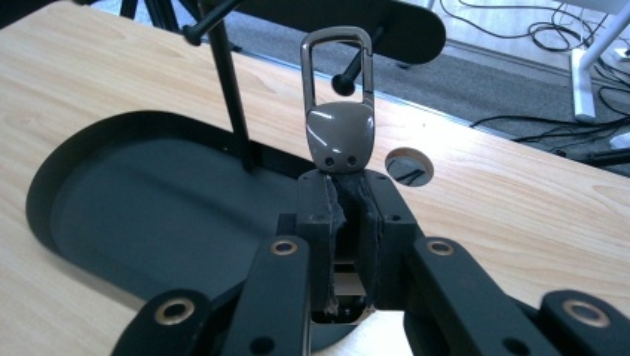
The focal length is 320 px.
The camera sees the point at [540, 255] at a depth of 0.281 metres.
The distance from the camera to the point at [592, 169] is 0.338 metres.
From the viewpoint of this photo, the point at [614, 196] is 0.322 metres away.
For the point at [397, 85] versus the point at [253, 150], the deeper object is the point at [397, 85].
The z-distance from the camera to the point at [351, 255] is 0.091 metres.
The point at [495, 85] has a depth from the camera of 1.445 metres.
